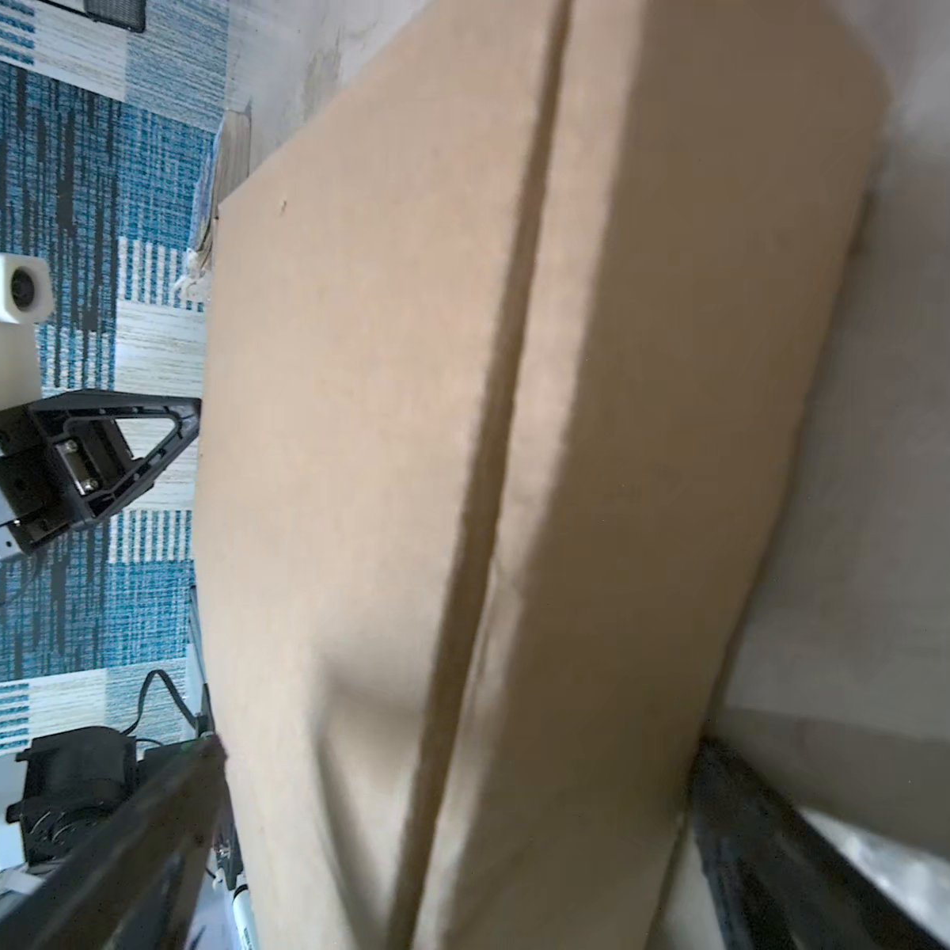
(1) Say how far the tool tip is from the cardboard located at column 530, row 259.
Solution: Something like 0.081m.
